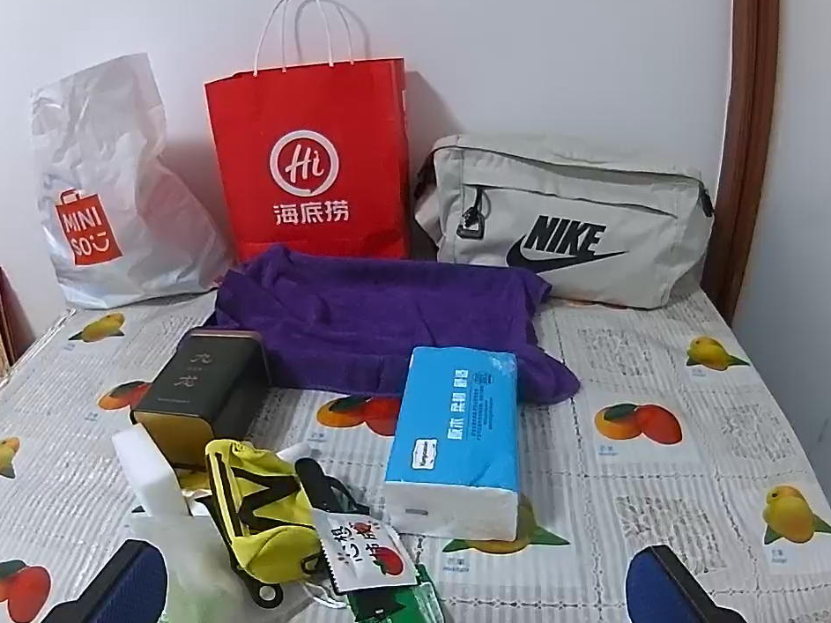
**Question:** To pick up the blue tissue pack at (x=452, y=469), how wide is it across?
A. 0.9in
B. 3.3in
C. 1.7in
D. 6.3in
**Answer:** B.

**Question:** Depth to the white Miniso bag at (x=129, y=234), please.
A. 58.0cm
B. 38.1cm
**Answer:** A.

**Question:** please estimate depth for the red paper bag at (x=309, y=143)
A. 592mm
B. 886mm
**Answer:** A.

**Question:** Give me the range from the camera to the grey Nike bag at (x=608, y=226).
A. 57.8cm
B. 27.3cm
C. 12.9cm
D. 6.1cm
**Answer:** A.

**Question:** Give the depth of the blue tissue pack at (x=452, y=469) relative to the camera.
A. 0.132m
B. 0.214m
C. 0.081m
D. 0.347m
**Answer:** D.

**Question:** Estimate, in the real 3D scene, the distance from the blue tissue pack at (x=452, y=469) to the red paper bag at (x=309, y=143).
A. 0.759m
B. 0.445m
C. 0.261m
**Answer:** B.

